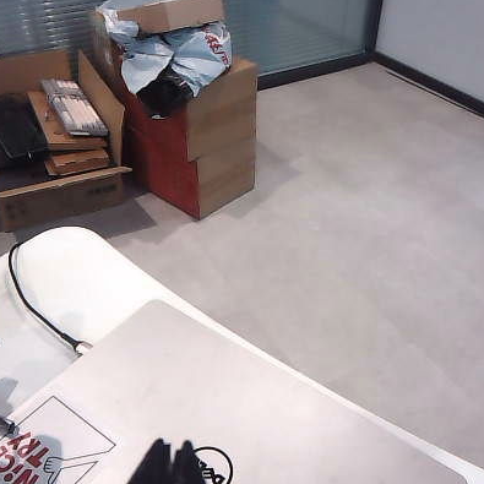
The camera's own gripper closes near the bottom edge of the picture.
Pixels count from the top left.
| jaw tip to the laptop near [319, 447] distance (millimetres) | 371 |
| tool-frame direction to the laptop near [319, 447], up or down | down |
